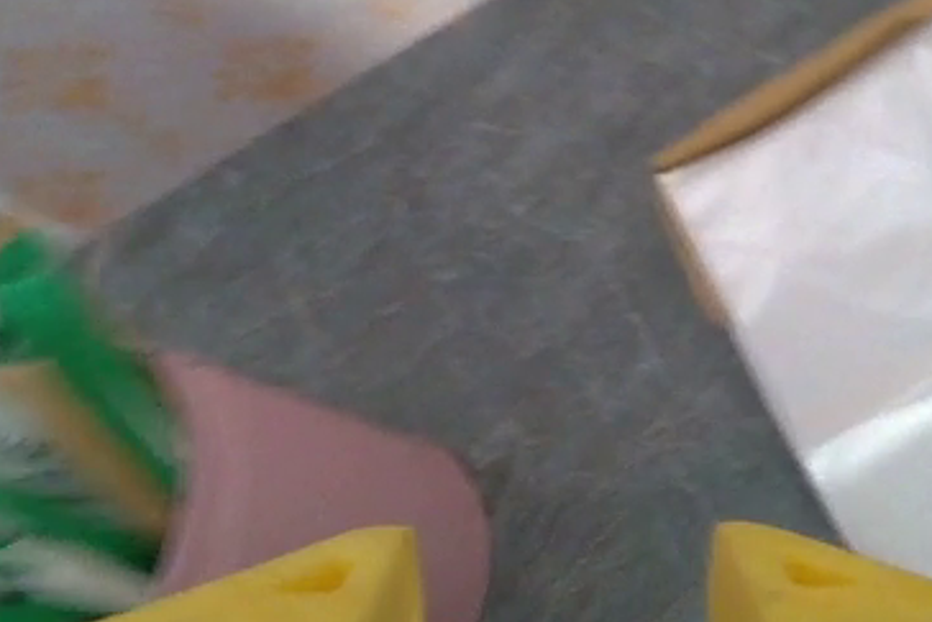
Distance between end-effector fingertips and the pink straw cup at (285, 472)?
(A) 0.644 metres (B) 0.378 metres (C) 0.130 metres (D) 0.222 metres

D

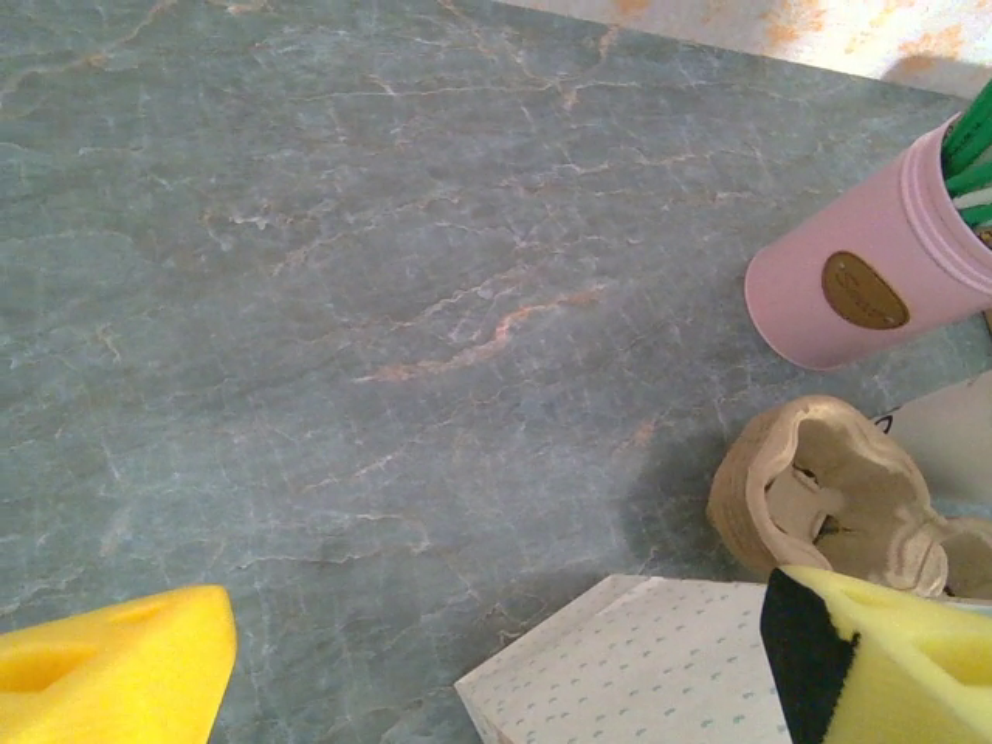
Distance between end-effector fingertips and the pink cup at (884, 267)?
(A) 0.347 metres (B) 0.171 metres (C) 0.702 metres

A

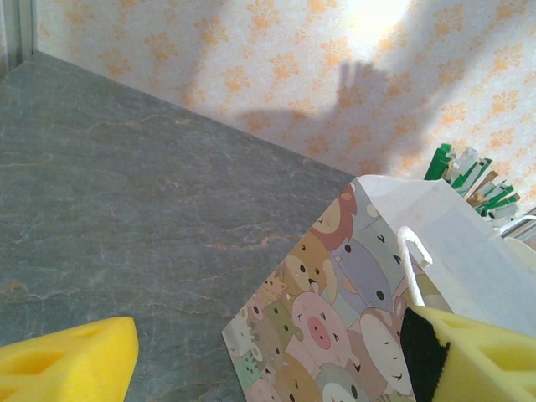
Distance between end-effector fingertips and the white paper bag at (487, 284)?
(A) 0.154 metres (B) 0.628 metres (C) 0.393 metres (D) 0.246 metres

D

